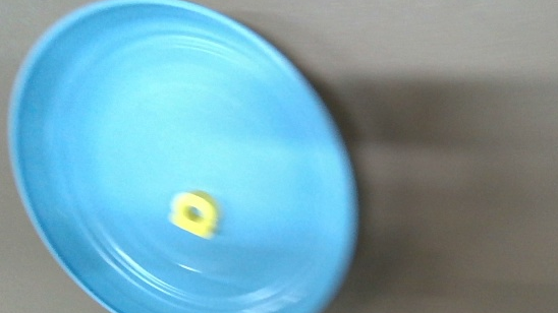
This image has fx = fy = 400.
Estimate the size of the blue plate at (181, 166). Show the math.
Real span: about 20.0 cm
Edges: (45, 34), (321, 309)
Span in the image = sqrt((321 - 45)^2 + (309 - 34)^2) = 390 px
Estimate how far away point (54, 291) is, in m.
0.29
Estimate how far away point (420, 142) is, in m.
0.20
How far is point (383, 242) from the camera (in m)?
0.22
